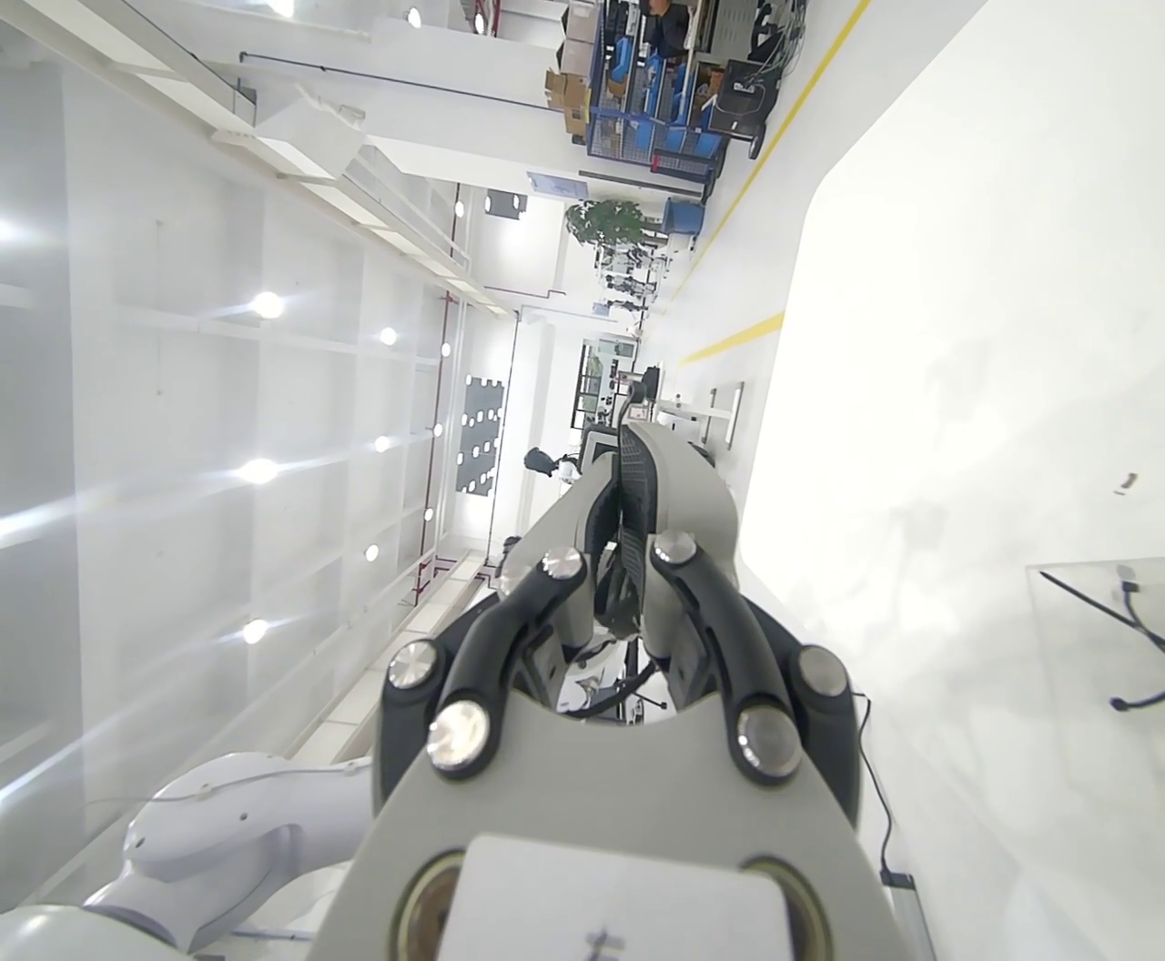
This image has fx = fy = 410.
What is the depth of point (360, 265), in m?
5.55
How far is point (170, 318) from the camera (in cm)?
369.1
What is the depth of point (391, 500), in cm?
664.7
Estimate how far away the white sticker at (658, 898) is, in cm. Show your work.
Physical size ≈ 3.6 cm
Edges: (454, 898), (782, 898)
Size in the image = 782 - 454 = 328 px
Depth = focal length × physical size / size in the image = 410 × 3.6 / 328 = 4.5 cm
